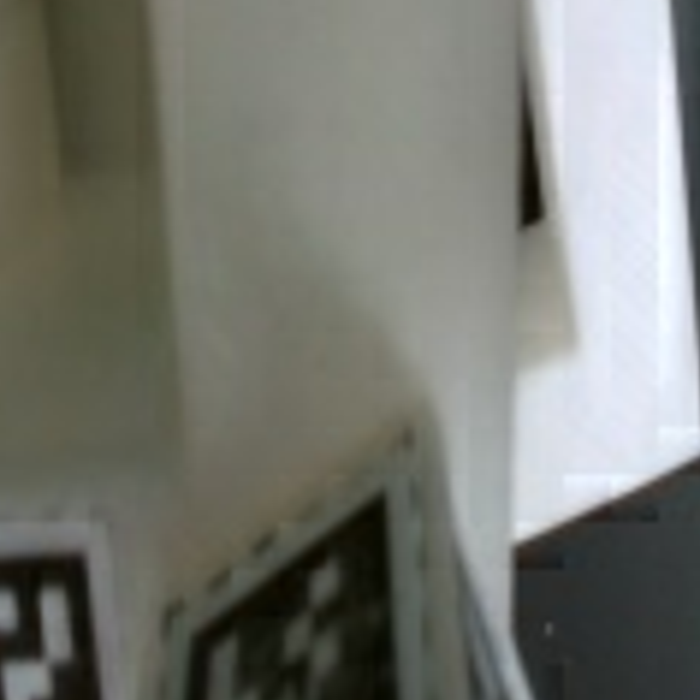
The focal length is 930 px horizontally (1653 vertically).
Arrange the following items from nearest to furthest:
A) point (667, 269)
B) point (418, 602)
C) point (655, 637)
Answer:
point (418, 602), point (667, 269), point (655, 637)

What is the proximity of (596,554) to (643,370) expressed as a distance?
52 mm

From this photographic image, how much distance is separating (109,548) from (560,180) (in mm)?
93

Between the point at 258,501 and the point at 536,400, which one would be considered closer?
the point at 258,501

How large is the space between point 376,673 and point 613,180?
9.9 centimetres

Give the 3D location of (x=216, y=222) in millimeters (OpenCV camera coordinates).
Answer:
(-12, -6, 81)

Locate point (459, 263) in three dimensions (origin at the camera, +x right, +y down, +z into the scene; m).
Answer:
(0.010, -0.004, 0.083)

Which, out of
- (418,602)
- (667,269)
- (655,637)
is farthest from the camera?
(655,637)

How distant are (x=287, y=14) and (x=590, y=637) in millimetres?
166

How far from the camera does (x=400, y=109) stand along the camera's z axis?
7.8 centimetres

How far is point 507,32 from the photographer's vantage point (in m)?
0.077

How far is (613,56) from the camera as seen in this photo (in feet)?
0.498

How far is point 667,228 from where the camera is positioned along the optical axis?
0.528 ft

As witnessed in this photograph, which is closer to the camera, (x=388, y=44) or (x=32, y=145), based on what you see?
(x=388, y=44)

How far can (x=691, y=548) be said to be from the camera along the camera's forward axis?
21.5 centimetres

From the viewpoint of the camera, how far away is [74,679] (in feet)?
0.315

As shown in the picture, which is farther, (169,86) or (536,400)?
(536,400)

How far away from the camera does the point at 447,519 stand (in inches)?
3.08

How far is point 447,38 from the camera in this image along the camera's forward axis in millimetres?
77

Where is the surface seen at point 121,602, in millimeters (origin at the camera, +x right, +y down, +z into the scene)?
(-23, 14, 93)

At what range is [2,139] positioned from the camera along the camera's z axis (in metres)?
0.158

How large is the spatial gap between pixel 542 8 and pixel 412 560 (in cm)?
8.6
